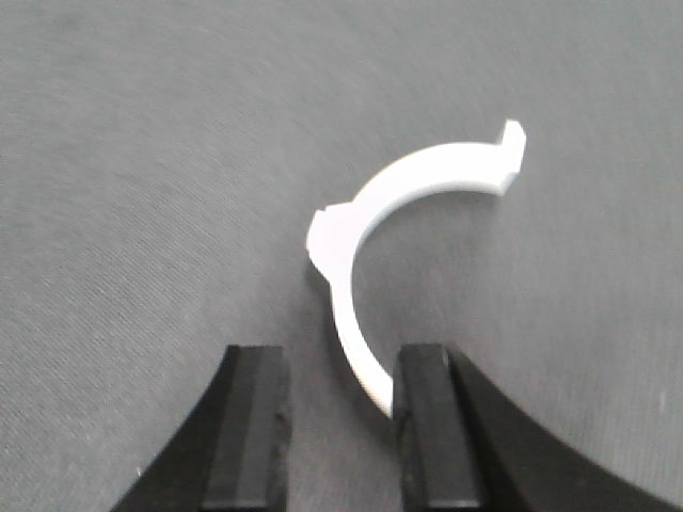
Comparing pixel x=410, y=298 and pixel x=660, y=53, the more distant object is pixel x=660, y=53.
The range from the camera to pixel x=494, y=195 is 9.4 in.
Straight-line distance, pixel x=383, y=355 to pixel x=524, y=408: 2.2 in.
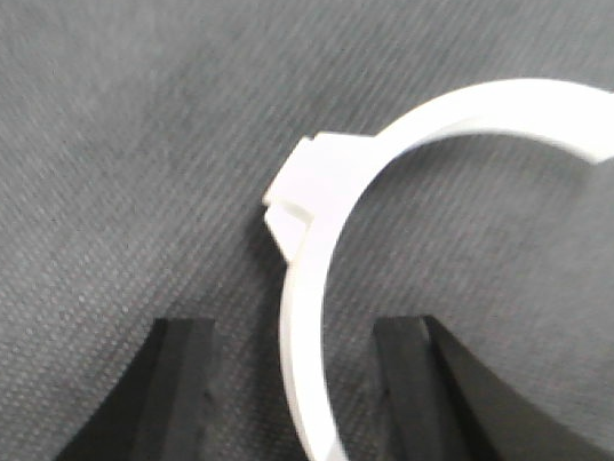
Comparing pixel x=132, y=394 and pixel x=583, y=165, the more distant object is pixel x=583, y=165.
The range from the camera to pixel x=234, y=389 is 5.1 in.
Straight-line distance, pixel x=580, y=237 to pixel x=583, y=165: 0.8 in.
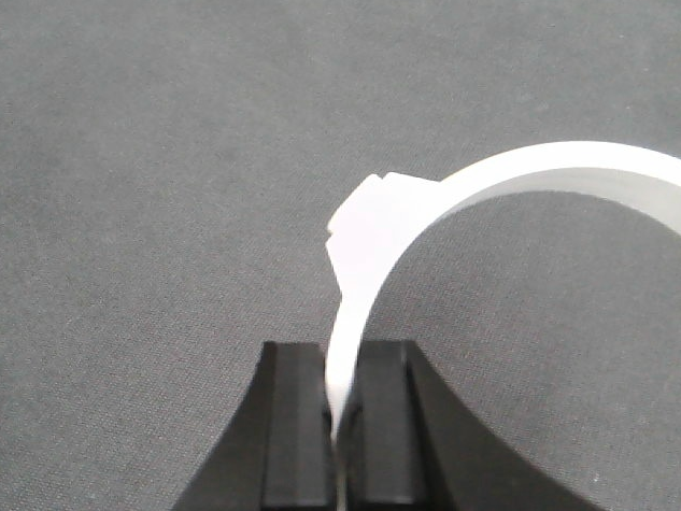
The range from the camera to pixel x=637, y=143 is 16.7 in.
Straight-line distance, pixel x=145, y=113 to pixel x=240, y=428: 14.7 in.
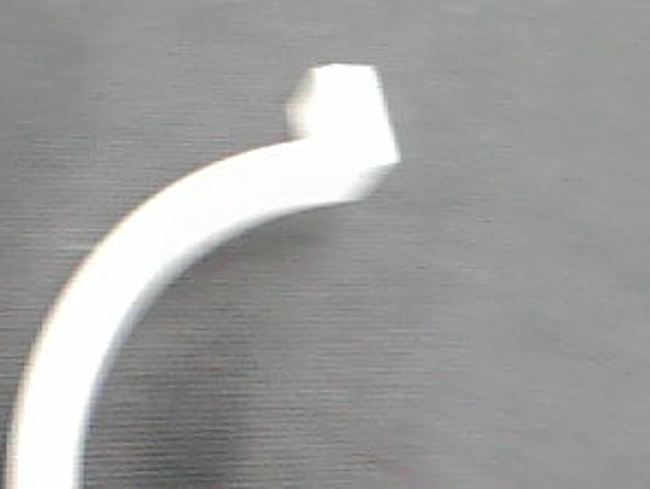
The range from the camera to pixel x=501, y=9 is 11.8 in.
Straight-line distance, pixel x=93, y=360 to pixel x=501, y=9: 6.0 in.
